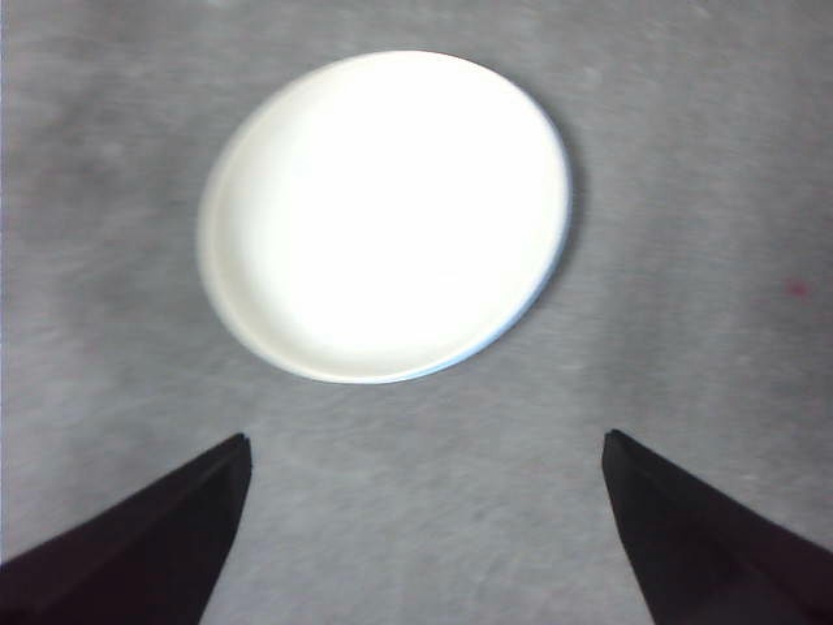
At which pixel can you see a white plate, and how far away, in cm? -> 384,215, 35.8 centimeters
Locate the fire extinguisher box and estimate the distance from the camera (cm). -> fire extinguisher box not found
